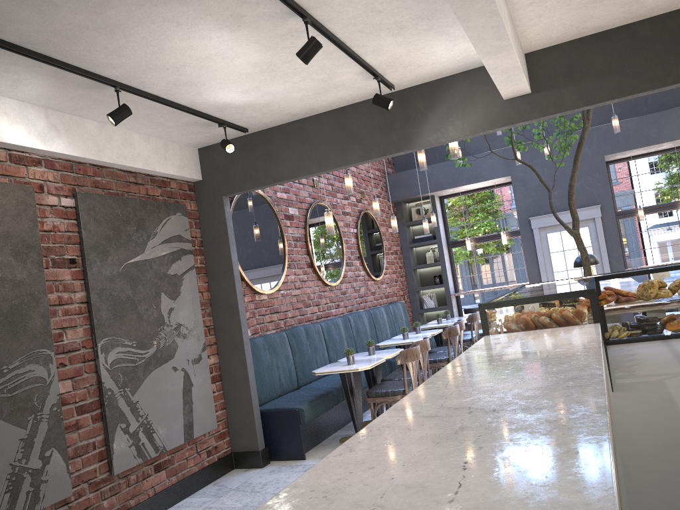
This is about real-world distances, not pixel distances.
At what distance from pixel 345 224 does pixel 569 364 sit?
24.0 feet

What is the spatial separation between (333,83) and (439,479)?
3.88 m

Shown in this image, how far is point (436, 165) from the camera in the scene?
10696 mm

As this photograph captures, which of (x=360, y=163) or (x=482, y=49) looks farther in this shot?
(x=360, y=163)

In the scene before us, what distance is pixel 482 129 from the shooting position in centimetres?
452

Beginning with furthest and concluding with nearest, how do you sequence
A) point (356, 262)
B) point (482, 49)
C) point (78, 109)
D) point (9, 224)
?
1. point (356, 262)
2. point (78, 109)
3. point (9, 224)
4. point (482, 49)

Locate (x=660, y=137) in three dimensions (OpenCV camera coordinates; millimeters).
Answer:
(5049, -1945, 9280)

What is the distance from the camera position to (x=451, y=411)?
132 cm

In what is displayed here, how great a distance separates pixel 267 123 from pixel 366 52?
4.82ft

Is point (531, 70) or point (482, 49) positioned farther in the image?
point (531, 70)

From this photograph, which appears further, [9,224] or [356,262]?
[356,262]

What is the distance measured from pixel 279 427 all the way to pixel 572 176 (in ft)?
11.7

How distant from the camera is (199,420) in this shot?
16.5 feet

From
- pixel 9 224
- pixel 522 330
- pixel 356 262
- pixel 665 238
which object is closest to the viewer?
pixel 522 330

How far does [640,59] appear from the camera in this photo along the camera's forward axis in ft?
13.4

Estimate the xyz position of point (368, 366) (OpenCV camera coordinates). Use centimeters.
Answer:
(26, 97, 539)

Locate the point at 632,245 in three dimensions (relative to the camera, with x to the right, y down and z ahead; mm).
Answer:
(5035, -262, 10135)

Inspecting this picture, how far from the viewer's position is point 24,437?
354 centimetres

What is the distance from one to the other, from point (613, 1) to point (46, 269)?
13.3 ft

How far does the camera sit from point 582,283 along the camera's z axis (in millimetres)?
3259

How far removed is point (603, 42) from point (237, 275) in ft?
11.6

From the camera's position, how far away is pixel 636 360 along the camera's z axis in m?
3.15

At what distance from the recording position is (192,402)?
196 inches
